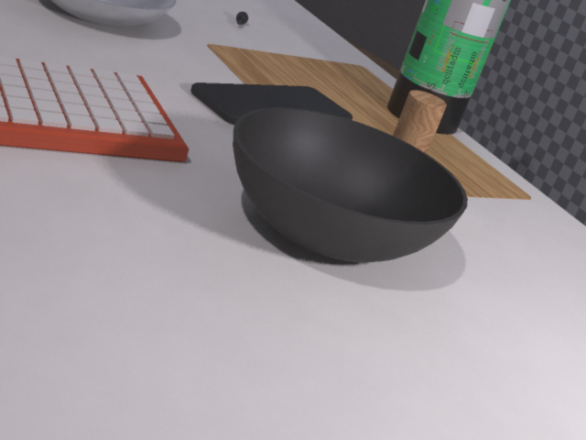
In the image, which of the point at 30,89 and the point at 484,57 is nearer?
the point at 30,89

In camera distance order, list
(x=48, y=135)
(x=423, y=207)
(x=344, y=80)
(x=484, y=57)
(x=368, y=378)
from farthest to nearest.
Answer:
(x=344, y=80)
(x=484, y=57)
(x=423, y=207)
(x=48, y=135)
(x=368, y=378)

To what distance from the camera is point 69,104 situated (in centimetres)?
60.0

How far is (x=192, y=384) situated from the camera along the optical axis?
1.315ft

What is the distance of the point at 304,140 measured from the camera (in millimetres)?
624

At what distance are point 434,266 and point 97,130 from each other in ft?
0.82

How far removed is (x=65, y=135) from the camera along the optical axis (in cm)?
56.5

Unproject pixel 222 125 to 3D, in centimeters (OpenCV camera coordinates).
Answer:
(-5.8, -7.8, 69.9)

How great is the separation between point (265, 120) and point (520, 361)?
23.6cm

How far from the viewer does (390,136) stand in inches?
24.64

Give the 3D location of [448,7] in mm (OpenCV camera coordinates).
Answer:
(145, -198, 797)

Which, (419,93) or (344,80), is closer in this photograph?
(419,93)

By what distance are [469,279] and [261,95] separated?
27.8 centimetres

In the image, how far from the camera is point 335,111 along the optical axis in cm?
78.7

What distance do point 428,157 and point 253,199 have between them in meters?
0.15

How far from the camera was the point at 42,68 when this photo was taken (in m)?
0.65

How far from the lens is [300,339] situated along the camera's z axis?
1.510 ft

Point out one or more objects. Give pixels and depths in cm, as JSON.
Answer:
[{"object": "bowl", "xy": [345, 181], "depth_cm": 62.8}]
